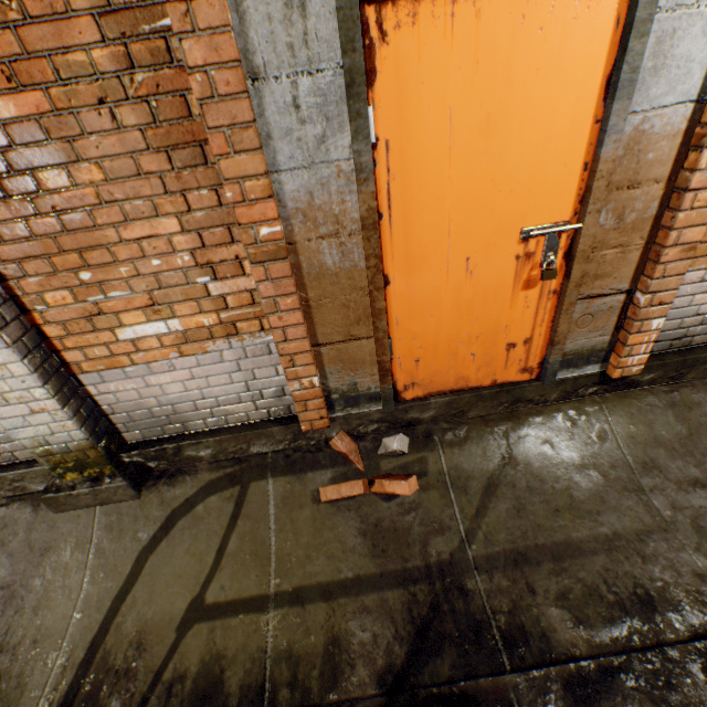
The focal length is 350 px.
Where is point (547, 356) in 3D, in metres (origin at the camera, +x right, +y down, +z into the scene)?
(1.33, 0.02, 2.43)

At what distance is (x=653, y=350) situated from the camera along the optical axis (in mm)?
2625

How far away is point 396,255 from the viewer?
6.31ft

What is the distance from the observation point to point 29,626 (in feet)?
7.22

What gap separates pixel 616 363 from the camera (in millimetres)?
2443

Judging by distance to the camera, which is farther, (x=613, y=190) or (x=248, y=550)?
(x=248, y=550)

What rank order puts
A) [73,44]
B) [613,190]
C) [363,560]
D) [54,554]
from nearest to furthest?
[73,44] → [613,190] → [363,560] → [54,554]

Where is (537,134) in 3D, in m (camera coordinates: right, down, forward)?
(0.86, -1.02, 1.65)

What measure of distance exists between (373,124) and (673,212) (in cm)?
165

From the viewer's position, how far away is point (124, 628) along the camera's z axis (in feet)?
7.02

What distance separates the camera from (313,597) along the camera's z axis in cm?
214

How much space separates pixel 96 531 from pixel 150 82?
109 inches

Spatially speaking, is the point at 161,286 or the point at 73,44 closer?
the point at 73,44

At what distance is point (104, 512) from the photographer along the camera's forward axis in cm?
253

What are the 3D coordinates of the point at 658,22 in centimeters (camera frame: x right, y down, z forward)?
(124, -135, 144)

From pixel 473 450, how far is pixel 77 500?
2.83m

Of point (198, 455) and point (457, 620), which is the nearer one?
point (457, 620)

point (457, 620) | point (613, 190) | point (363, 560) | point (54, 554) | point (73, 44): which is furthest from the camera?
point (54, 554)

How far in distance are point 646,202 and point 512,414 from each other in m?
1.52

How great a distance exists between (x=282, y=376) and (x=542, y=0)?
2.21m

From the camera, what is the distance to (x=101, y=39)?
1359mm

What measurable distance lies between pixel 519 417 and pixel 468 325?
35.7 inches

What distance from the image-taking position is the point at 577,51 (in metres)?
1.49
